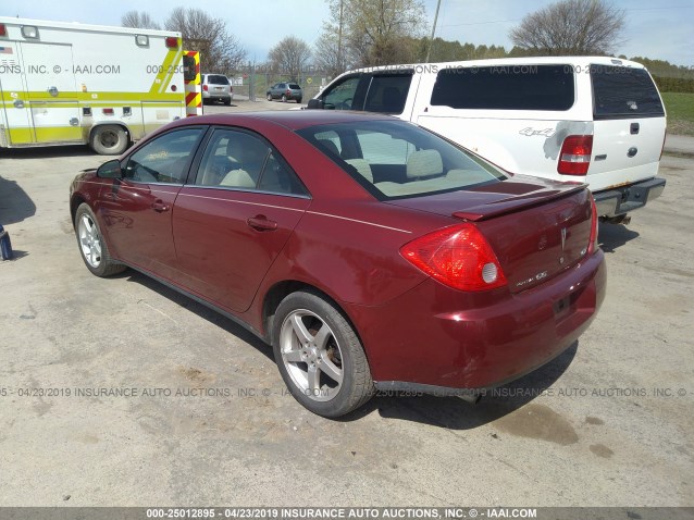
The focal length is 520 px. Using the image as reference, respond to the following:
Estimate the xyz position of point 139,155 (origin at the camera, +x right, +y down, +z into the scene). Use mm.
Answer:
(-1681, -852, 4258)

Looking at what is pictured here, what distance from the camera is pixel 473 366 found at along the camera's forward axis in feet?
7.55

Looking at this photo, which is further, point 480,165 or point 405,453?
point 480,165

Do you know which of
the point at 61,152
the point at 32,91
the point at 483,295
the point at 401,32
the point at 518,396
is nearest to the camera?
the point at 483,295

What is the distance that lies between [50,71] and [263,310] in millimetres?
10615

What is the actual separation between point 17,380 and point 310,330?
6.17 feet

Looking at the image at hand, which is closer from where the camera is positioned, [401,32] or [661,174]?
[661,174]

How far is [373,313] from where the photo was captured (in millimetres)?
2445

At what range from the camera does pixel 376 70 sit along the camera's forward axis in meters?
6.96

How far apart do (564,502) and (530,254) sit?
1.12 meters

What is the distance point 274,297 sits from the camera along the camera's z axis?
121 inches

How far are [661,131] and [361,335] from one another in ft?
16.5

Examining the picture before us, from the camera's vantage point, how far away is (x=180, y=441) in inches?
107

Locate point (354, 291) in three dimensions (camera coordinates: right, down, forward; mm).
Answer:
(34, 147, 2494)

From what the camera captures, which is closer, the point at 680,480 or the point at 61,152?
the point at 680,480

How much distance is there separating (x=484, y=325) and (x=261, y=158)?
1.71 metres

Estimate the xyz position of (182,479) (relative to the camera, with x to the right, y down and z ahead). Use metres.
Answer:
(-0.77, 1.03, 2.46)

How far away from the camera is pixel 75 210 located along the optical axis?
5180 millimetres

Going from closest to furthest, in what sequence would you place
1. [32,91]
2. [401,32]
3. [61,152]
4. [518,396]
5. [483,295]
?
[483,295], [518,396], [32,91], [61,152], [401,32]

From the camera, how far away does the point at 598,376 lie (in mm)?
3354

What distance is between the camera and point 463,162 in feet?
11.1

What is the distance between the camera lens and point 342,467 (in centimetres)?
254

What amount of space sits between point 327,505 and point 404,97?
5381 millimetres
